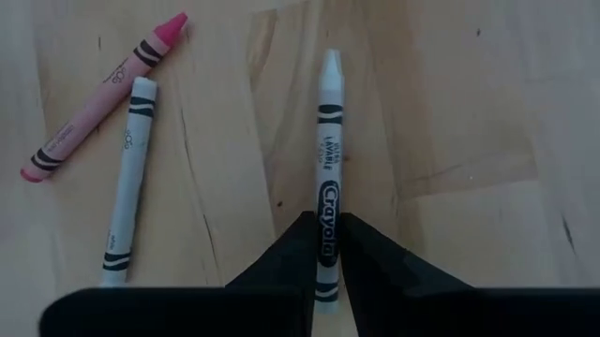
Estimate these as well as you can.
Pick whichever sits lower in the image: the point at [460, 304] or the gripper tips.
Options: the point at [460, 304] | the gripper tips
the point at [460, 304]
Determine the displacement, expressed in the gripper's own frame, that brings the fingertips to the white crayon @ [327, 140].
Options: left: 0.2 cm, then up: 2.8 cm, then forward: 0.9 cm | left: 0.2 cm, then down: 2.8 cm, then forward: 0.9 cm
left: 0.2 cm, then up: 2.8 cm, then forward: 0.9 cm
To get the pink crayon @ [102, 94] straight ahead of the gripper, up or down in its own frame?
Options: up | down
up
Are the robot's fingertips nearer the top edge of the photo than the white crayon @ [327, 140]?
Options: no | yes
no
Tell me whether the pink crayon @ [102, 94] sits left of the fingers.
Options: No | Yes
Yes
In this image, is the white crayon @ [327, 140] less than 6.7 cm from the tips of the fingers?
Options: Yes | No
Yes
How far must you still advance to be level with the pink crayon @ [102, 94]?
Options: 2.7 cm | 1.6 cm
2.7 cm
